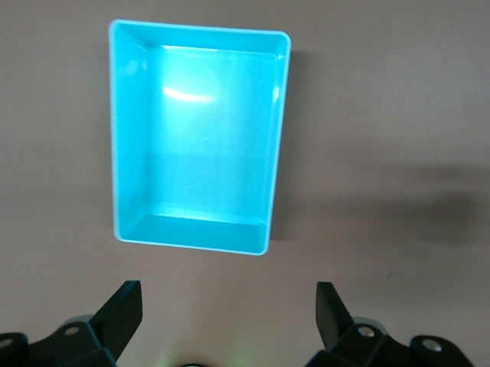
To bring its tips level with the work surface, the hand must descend 38.0 centimetres.
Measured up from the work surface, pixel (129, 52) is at 5.3 centimetres.
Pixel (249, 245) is 8.1 centimetres above the work surface.
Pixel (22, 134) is 0.0 centimetres above the work surface.
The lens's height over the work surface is 52.2 centimetres.
